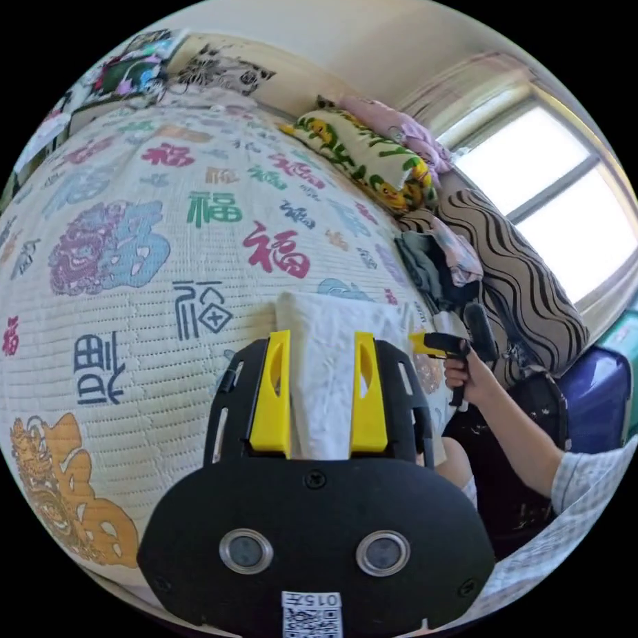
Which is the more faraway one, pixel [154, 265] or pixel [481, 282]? Pixel [481, 282]
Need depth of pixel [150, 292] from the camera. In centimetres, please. Approx. 19.8 centimetres
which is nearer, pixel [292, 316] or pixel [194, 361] Pixel [194, 361]
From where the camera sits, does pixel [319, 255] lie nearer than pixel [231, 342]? No
